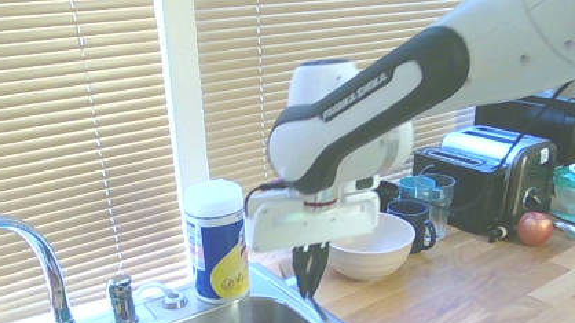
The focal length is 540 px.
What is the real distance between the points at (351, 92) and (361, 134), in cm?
4.0
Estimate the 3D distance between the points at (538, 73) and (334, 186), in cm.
22.5
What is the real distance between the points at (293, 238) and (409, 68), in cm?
34.3
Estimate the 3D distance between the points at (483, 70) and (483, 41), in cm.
2.2
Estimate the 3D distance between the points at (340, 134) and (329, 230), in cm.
26.7
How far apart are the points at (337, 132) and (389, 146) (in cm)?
10.8
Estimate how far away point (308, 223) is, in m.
0.758
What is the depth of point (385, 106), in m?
0.485
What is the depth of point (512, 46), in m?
0.422
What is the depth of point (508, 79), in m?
0.438
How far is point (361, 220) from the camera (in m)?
0.787
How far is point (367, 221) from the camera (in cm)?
79.1
